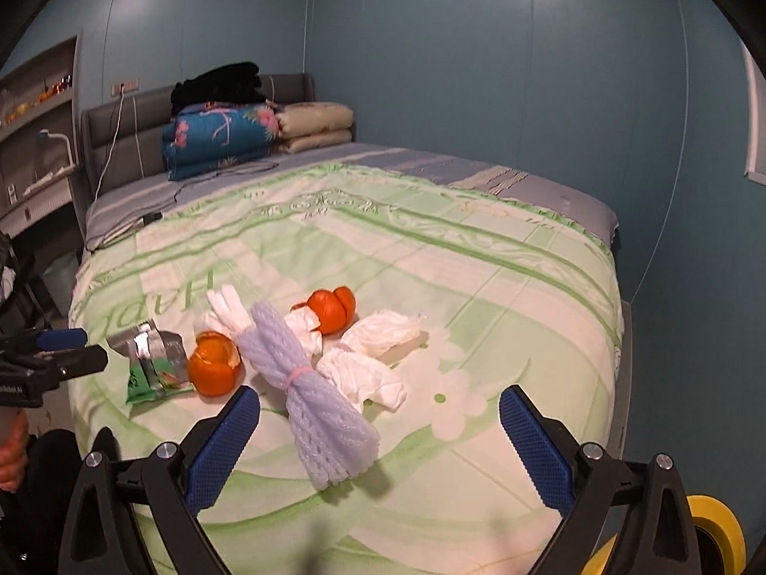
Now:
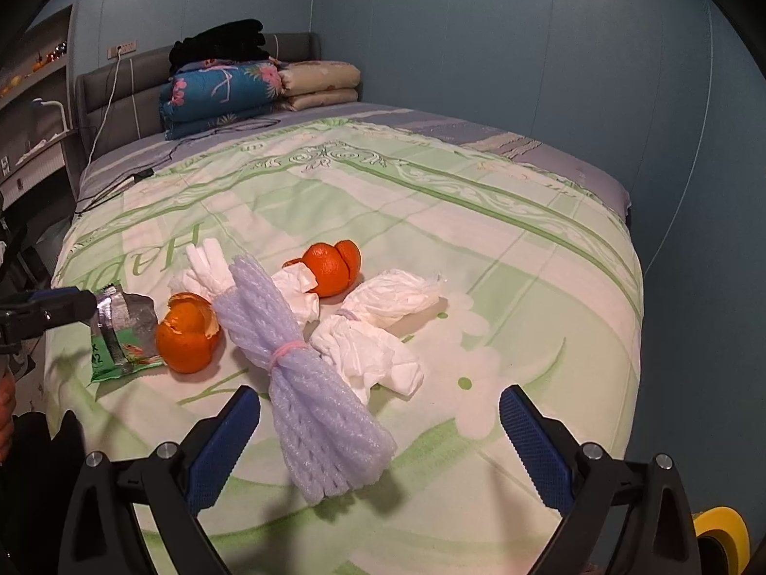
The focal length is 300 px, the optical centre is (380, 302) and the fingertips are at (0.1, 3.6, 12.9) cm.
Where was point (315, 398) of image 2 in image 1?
[321, 406]
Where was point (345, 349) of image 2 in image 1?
[343, 374]
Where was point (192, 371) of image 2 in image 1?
[218, 394]
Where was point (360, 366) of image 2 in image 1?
[355, 386]
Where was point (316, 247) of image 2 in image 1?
[318, 293]
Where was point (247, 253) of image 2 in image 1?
[261, 297]
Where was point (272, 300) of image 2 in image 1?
[286, 336]
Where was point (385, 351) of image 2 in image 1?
[375, 374]
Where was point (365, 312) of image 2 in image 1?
[359, 345]
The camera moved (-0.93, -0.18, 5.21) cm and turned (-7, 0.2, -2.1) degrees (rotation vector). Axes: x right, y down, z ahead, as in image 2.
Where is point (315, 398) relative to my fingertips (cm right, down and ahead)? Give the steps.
Same point in image 1: (321, 406)
Lens distortion: too large to triangulate
Depth ≈ 12.1 cm
Right of the camera ≈ -2.8 cm
Down from the camera ≈ 4.1 cm
Offset = (right, down, depth) - fingertips = (-2.8, 4.1, 12.1) - (0.1, 3.6, 12.9) = (-2.9, 0.5, -0.8) cm
Is that point where the fingertips would close? maybe
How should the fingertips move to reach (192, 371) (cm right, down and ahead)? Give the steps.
Same point in image 1: (218, 394)
Lens distortion: too large to triangulate
Depth ≈ 17.7 cm
Right of the camera ≈ -13.3 cm
Down from the camera ≈ 4.9 cm
Offset = (right, down, depth) - fingertips = (-13.3, 4.9, 17.7) - (0.1, 3.6, 12.9) = (-13.4, 1.3, 4.8) cm
Is that point where the fingertips would close? no
